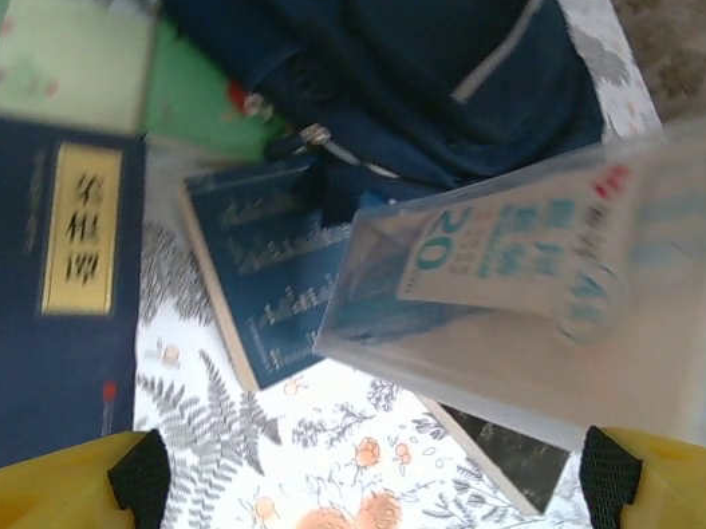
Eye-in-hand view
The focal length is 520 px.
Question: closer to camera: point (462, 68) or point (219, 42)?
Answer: Point (219, 42) is closer to the camera.

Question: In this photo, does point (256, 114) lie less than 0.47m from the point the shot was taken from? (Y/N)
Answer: Y

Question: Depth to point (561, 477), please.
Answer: The camera is 0.401m from point (561, 477).

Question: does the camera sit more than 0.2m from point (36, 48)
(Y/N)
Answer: Y

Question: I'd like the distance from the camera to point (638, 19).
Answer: Depth: 0.754m.

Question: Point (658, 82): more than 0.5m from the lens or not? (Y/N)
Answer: Y

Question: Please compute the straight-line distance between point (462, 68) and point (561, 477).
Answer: I get 0.316m.

